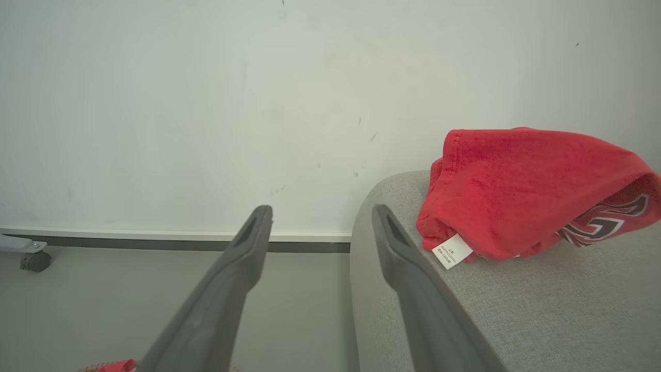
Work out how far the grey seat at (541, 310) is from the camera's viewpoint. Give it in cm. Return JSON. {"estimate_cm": 19.9}
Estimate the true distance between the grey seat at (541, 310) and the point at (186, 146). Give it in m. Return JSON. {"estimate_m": 0.669}
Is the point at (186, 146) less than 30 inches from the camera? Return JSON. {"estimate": true}
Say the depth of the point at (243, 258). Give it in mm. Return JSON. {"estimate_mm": 83}
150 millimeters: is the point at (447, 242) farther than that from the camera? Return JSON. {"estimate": true}
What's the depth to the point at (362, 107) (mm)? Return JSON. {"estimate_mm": 521}
